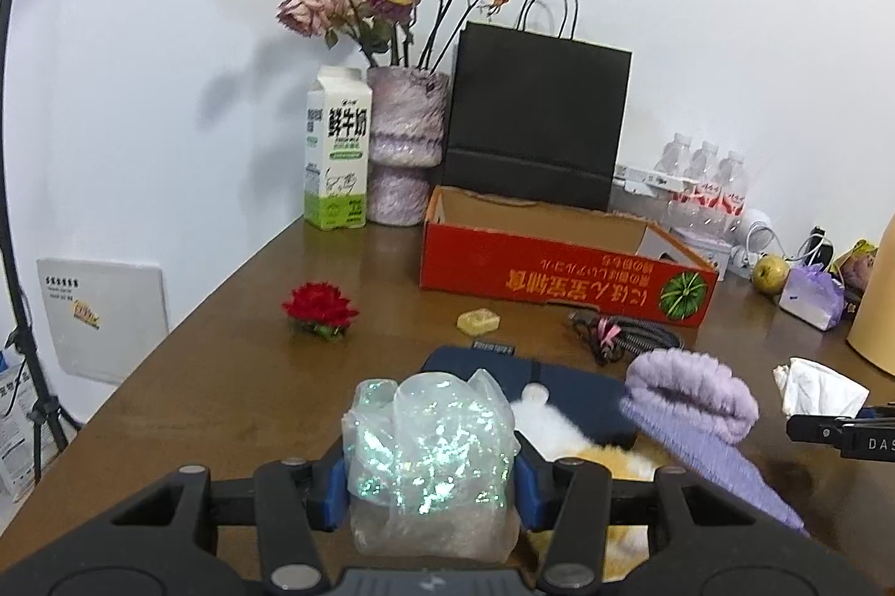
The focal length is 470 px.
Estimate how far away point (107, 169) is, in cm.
75.4
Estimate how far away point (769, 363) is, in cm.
41.3
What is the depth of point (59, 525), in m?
0.16
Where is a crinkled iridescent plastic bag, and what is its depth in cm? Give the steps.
Location: (427, 453)
Opposite edges: (346, 470), (513, 465)
Size in the image = sqrt((513 - 346)^2 + (470 - 465)^2) = 167 px
True size ≈ 4.4 cm
Distance from the camera = focal length * true size / size in the image = 470 * 4.4 / 167 = 12.4 cm
